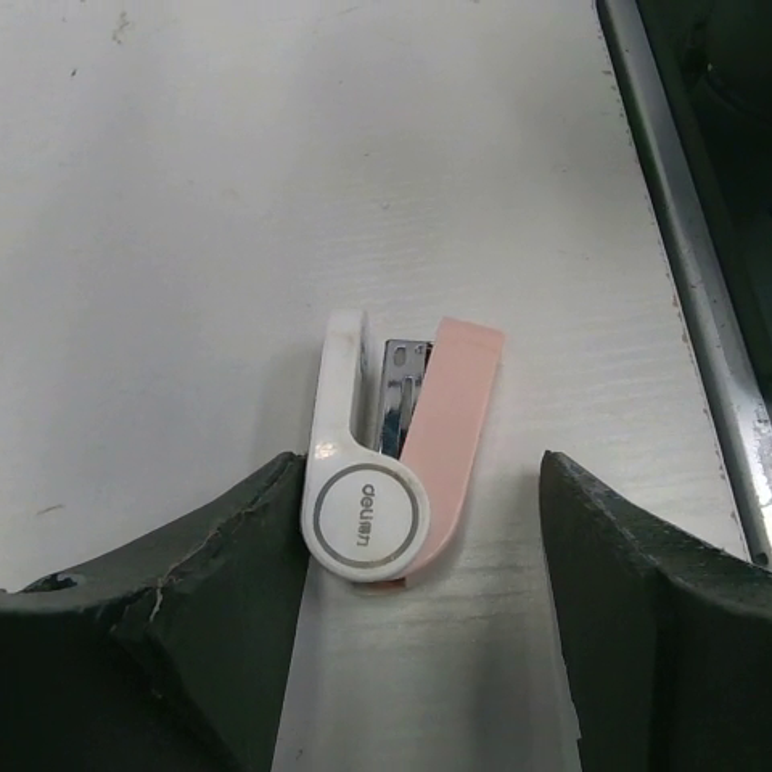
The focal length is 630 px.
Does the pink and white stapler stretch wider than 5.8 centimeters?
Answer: nope
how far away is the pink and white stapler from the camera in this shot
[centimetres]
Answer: 12.6 centimeters
